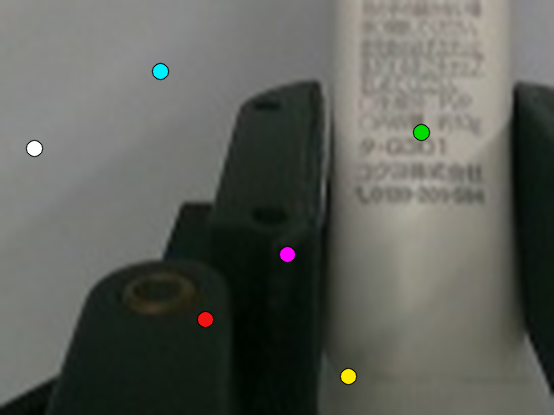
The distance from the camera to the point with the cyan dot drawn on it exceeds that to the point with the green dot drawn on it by four centimetres.
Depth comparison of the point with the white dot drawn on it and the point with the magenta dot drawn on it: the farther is the point with the white dot drawn on it.
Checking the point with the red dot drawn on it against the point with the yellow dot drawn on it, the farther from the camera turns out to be the point with the yellow dot drawn on it.
